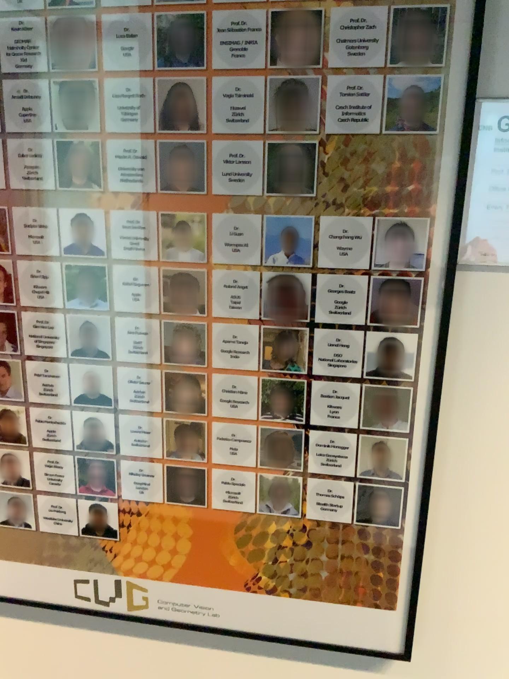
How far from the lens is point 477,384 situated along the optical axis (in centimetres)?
83

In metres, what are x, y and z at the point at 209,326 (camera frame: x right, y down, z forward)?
(-0.07, -0.01, 0.84)

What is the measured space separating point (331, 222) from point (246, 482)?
0.42 meters

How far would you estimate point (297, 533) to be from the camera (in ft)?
2.98

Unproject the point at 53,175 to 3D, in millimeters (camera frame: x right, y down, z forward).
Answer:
(-293, -229, 830)

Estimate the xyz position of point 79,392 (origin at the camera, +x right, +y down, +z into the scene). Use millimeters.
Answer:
(-279, 97, 910)

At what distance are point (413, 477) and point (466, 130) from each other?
49 cm

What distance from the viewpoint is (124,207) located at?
823 mm

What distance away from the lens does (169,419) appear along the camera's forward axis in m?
0.90

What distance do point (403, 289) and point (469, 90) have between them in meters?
0.27

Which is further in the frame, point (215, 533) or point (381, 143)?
point (215, 533)

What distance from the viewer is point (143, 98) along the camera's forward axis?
0.78 m

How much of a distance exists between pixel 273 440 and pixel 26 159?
556 mm

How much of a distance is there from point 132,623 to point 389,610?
0.47 metres

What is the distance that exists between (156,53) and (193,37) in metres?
0.05

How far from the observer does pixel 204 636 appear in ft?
3.33

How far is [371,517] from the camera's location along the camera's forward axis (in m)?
0.88

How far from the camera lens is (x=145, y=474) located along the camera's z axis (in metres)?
0.93

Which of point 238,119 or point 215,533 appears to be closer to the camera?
point 238,119

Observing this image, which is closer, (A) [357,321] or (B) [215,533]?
(A) [357,321]

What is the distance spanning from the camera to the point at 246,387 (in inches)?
33.8

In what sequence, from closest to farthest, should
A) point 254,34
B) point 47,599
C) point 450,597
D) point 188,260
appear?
point 254,34, point 188,260, point 450,597, point 47,599

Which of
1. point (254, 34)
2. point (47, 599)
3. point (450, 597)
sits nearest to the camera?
point (254, 34)
